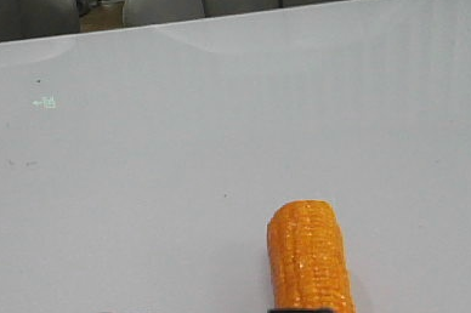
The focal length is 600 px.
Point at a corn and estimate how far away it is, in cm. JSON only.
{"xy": [306, 249], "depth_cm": 31.7}
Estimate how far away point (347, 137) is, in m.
0.503
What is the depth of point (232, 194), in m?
0.454
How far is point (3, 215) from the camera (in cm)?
47.5
